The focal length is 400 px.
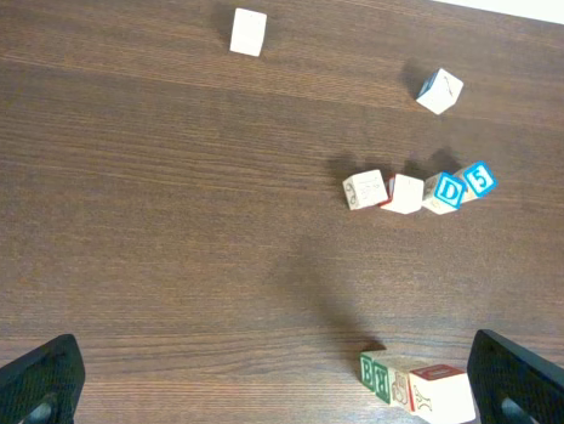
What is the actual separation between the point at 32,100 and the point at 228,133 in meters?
0.184

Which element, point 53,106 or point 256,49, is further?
point 256,49

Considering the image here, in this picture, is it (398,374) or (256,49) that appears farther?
(256,49)

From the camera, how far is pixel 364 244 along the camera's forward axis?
40.1 cm

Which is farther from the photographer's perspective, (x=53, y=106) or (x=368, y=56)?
(x=368, y=56)

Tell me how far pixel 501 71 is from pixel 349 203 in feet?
0.882

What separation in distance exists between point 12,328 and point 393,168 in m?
0.388

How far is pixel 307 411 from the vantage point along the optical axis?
1.183 ft

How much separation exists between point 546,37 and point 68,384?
625 millimetres

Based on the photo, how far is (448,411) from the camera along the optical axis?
26.0 cm

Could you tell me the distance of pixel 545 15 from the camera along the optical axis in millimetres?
499

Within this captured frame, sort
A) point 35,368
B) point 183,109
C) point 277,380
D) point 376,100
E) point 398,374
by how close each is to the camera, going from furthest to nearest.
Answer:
point 376,100
point 183,109
point 277,380
point 398,374
point 35,368

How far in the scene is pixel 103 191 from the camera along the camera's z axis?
36.1cm

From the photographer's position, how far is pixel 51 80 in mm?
369

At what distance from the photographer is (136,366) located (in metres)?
0.340

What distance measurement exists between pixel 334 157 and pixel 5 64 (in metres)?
0.327

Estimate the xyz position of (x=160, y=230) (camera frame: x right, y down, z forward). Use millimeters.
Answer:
(-112, 17, 364)

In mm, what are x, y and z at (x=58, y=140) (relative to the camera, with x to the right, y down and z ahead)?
(-206, -66, 361)

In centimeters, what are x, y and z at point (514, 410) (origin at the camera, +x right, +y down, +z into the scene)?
(4.9, 4.2, 8.2)

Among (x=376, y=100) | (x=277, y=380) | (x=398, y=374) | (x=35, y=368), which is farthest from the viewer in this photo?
(x=376, y=100)

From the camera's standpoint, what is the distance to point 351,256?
39.6 centimetres

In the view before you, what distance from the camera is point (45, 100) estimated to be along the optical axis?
36.5 cm

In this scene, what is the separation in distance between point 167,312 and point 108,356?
61 millimetres
